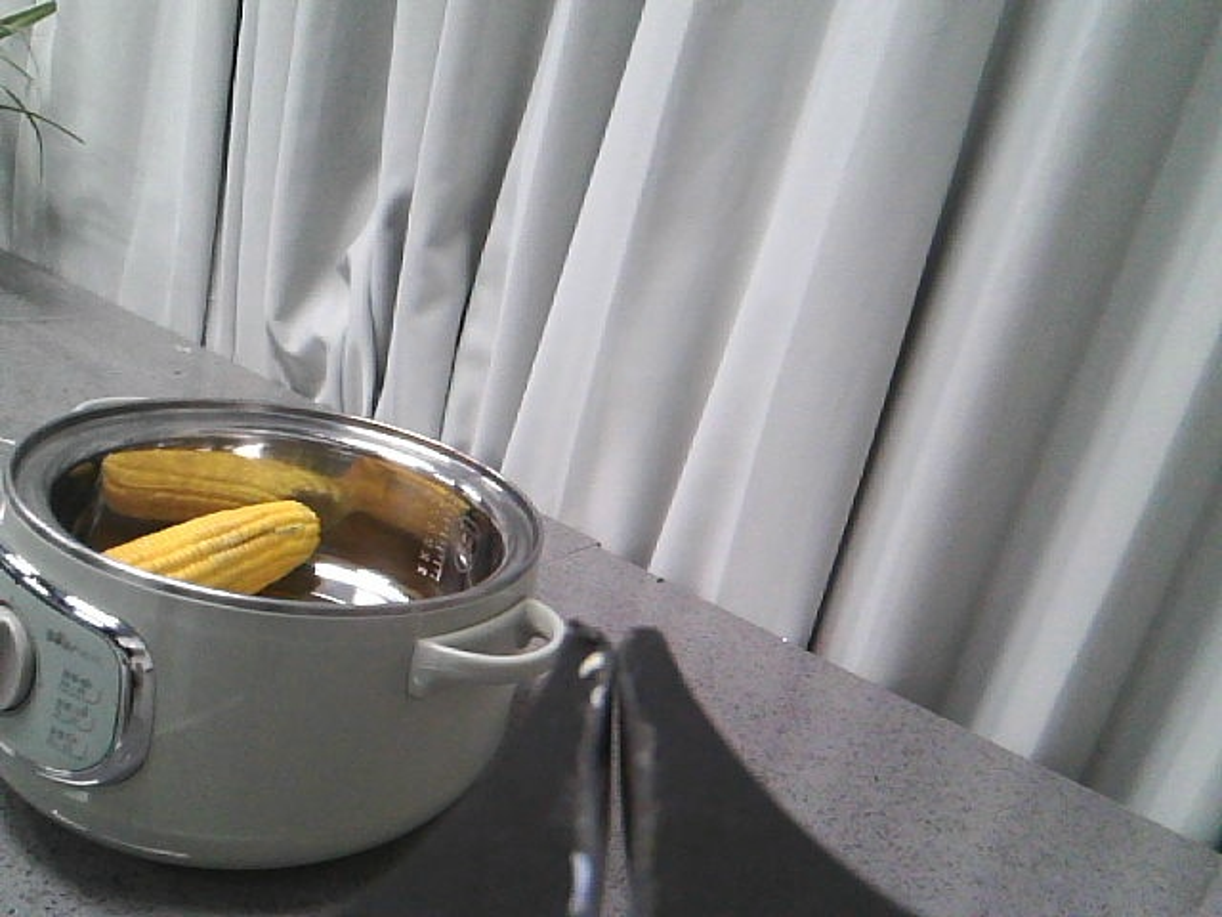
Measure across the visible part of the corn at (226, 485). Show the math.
Real size ≈ 12.4 cm
Opposite edges: (102, 485), (335, 485)
Size in the image = 335 - 102 = 233 px
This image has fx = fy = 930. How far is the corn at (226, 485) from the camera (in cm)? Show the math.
Depth = focal length × real size / size in the image = 930 × 12.4 / 233 = 49.5 cm
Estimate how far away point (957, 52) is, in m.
0.635
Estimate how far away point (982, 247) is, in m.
0.656
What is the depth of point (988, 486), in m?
0.678
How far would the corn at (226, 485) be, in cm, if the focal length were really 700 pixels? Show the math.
Depth = focal length × real size / size in the image = 700 × 12.4 / 233 = 37.3 cm
